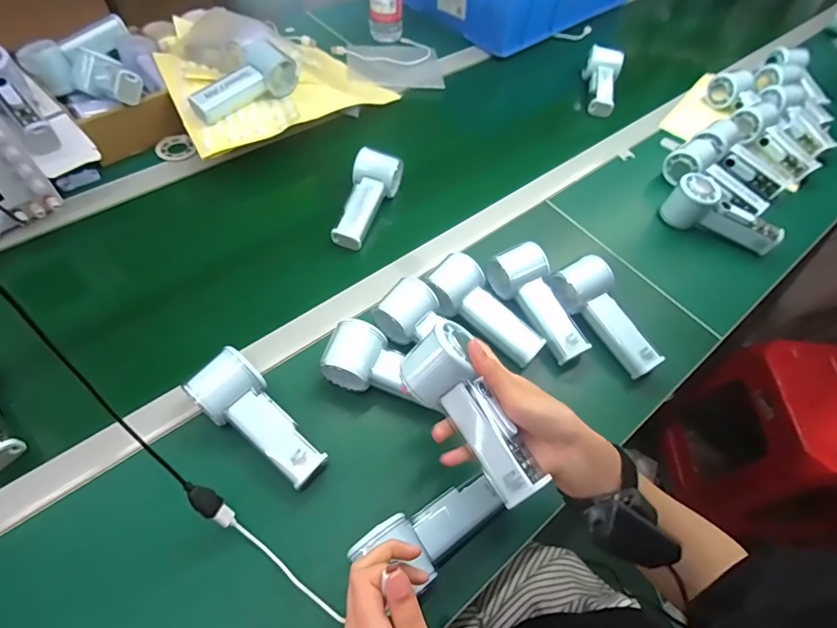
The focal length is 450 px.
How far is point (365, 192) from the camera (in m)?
0.60
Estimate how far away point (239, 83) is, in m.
0.61
